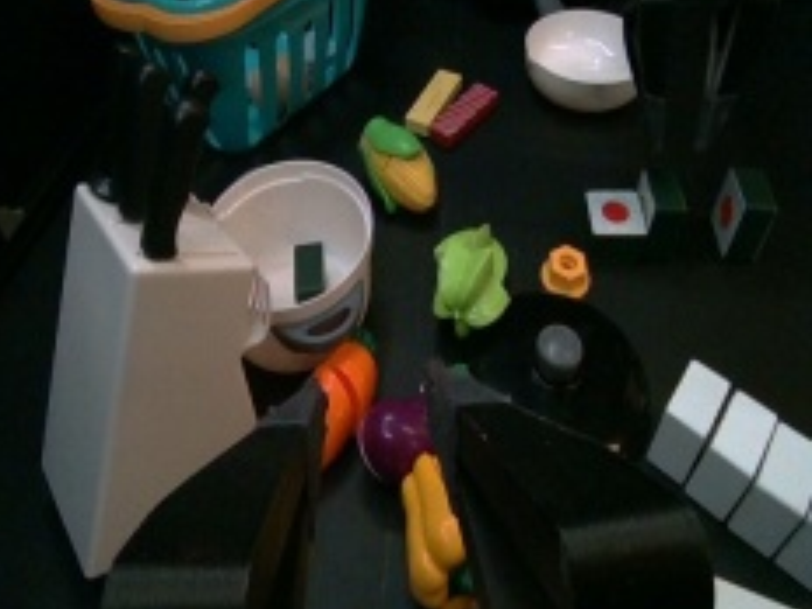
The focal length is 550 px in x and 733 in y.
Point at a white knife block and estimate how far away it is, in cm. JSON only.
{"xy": [148, 386], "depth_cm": 28.0}
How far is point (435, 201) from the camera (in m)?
0.498
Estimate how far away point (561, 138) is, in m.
0.540
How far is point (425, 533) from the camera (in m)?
0.295
